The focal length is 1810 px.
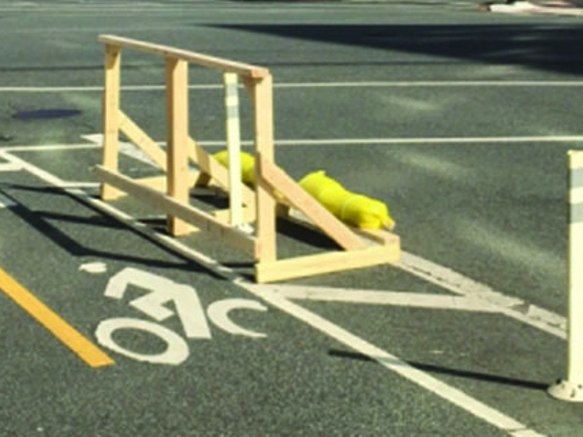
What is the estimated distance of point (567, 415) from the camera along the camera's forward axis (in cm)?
798

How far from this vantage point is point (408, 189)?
14.1 meters

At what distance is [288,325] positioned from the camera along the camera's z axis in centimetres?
970

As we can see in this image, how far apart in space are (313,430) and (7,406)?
56.4 inches

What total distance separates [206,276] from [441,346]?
7.18ft

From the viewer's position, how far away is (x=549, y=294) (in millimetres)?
10368

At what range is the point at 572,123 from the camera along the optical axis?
700 inches

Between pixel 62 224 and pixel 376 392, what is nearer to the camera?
pixel 376 392

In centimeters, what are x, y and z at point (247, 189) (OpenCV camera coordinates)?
(-32, -21, 1305)

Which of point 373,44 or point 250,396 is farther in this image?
point 373,44

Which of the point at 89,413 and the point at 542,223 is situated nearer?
the point at 89,413

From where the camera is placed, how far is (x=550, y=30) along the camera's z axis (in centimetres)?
3320

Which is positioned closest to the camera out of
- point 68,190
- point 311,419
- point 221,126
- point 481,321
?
point 311,419

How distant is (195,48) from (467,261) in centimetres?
1695

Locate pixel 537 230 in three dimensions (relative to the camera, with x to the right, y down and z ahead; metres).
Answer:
(1.66, 0.08, 12.26)

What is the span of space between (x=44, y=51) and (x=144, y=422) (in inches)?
775

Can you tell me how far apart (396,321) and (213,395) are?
1.73 metres

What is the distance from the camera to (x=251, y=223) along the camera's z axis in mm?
12317

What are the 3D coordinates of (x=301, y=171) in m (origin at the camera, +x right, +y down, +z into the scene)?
(0.08, -0.39, 15.07)

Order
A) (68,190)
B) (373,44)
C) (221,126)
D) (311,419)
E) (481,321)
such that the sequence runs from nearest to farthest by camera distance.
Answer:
(311,419) < (481,321) < (68,190) < (221,126) < (373,44)

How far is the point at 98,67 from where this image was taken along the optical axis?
24.1 metres

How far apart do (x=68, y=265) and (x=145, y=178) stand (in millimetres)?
3083

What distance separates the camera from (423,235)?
12161mm
